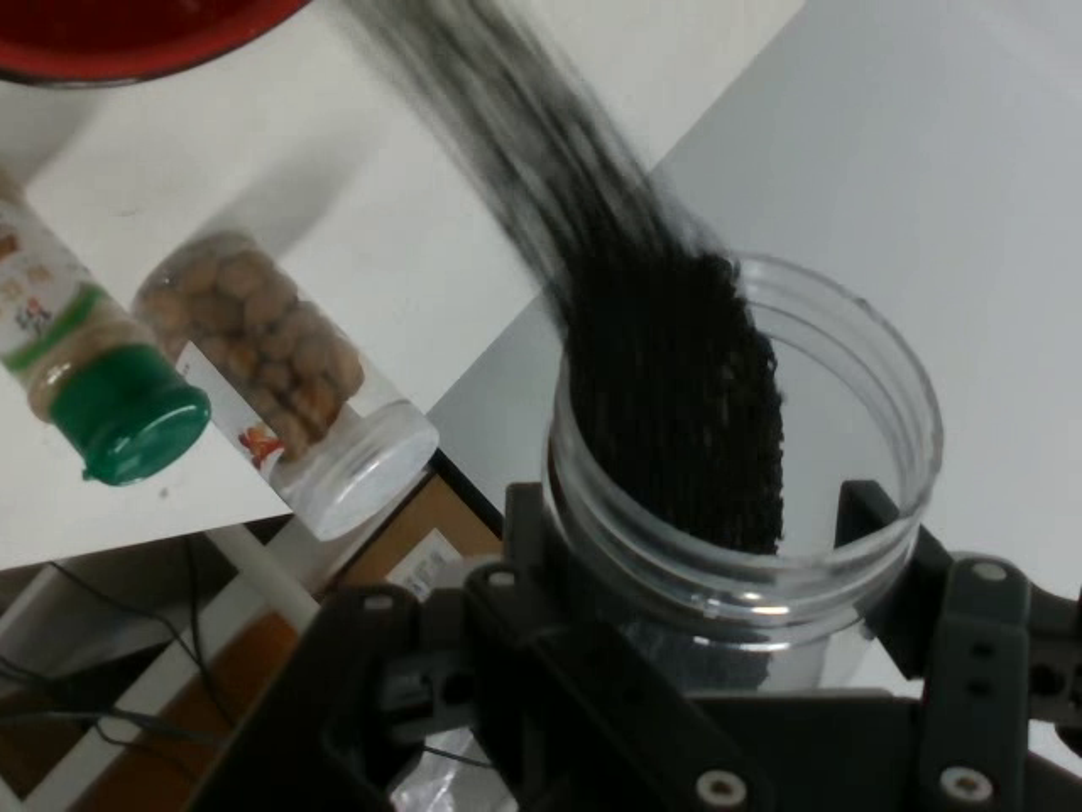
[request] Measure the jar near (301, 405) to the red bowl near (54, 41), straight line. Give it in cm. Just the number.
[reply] 19.7
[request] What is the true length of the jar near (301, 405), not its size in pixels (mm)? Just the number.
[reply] 131
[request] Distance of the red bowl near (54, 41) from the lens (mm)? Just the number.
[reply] 216
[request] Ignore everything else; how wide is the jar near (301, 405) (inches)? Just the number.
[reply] 2.4
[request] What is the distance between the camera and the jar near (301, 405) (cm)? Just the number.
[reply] 39.8
